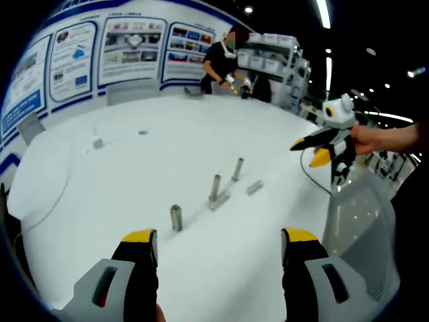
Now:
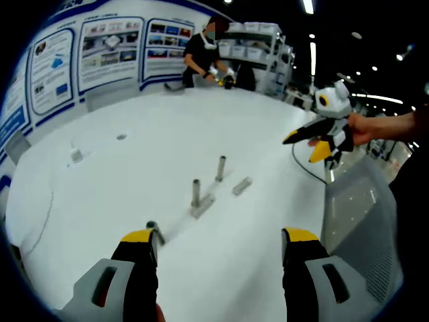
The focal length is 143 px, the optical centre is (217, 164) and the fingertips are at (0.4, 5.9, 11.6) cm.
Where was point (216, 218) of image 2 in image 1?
[230, 212]
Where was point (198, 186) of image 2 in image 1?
[218, 181]
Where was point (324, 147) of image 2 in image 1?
[324, 155]
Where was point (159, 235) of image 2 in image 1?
[180, 220]
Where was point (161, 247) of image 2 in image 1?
[178, 233]
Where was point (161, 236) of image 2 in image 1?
[181, 222]
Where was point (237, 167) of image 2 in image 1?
[253, 169]
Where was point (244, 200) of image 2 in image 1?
[256, 200]
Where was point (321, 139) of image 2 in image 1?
[322, 147]
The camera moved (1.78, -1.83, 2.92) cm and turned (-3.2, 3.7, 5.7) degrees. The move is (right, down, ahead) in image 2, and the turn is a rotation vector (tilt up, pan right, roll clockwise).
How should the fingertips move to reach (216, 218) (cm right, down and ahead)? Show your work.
Match in image 1: (230, 212)
Lens distortion: small
Without the rotation = (230, 212) rotated by (3.2, -3.7, -5.7) degrees = (225, 202)
Parallax in y = 202 - 218 = -16 px
Pixels from centre = 202 - 164 = 38 px
Depth = (focal length * move down - pixels from centre * move ahead) / parallax = (143 * (-1.83) - 38 * 2.92) / (-16) = (-261.69 - 110.96) / (-16) = -372.65 / (-16) = 23.3 cm
Right of the camera ~ -0.1 cm
Down from the camera ~ 9.3 cm
From the fingertips = (right, down, depth) - fingertips = (-0.1, 9.3, 23.3) - (0.4, 5.9, 11.6) = (-0.5, 3.4, 11.7) cm
Between the fingers? no
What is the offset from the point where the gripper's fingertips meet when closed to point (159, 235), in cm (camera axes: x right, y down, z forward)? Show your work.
Match in image 1: (180, 220)
Lens distortion: too large to triangulate
Depth by eye ~ 16.0 cm
Right of the camera ~ -7.5 cm
Down from the camera ~ 9.3 cm
From the fingertips = (right, down, depth) - fingertips = (-7.5, 9.3, 16.0) - (0.4, 5.9, 11.6) = (-7.9, 3.4, 4.4) cm
Between the fingers? no
